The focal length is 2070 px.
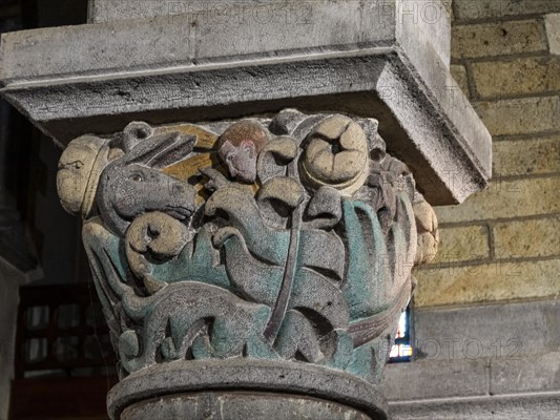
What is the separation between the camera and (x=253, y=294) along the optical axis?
3.13 meters

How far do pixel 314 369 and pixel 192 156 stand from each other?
1.49 ft

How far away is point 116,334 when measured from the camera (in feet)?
11.0

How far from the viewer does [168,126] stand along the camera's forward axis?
11.2 feet

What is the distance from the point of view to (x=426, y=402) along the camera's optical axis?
579 centimetres

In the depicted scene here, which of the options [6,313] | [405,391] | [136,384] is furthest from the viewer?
[6,313]

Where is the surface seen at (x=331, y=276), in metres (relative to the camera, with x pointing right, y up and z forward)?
(0.08, -0.10, 3.18)

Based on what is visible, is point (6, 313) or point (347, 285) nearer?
point (347, 285)

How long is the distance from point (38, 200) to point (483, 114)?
4983 mm

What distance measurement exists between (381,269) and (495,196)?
111 inches

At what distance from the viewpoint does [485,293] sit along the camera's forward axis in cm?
592

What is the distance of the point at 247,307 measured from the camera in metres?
3.12

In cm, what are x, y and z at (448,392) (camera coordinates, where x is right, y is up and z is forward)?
(47, -51, 578)

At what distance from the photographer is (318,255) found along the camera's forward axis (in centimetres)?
317

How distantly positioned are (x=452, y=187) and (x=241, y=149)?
0.68 metres

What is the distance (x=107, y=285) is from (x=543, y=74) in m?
3.07

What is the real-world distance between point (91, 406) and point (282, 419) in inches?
244

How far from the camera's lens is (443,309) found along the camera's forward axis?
19.5 feet

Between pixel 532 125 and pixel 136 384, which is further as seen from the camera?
pixel 532 125

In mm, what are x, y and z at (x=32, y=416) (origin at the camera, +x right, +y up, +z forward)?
(-1132, -942, 9448)

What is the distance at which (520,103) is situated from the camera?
6164 mm

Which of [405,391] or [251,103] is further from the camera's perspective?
[405,391]

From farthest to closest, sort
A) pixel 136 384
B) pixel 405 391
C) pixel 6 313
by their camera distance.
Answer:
pixel 6 313
pixel 405 391
pixel 136 384
